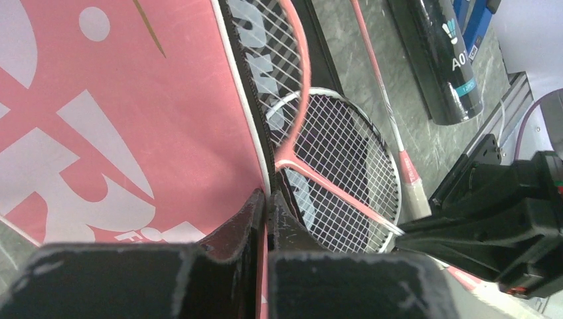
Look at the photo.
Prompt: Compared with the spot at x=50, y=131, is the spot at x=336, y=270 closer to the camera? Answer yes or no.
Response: yes

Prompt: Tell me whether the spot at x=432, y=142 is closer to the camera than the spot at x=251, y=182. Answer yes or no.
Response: no

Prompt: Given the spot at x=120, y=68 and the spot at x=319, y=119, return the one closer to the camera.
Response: the spot at x=120, y=68

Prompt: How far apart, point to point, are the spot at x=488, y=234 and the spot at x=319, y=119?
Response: 19.4cm

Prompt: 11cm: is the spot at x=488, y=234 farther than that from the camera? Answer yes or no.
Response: yes

